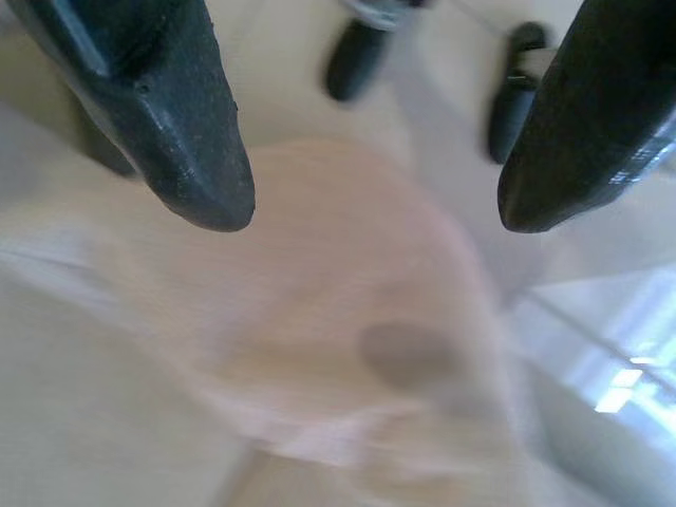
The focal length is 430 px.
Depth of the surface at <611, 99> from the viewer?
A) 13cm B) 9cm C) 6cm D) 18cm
C) 6cm
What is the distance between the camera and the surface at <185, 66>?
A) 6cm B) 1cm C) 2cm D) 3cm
A) 6cm
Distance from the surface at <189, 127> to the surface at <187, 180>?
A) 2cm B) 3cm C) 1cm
C) 1cm
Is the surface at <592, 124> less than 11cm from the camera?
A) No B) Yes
B) Yes
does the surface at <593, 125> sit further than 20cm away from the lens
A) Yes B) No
B) No
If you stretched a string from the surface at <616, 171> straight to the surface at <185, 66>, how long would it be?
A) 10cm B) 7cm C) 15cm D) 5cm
B) 7cm
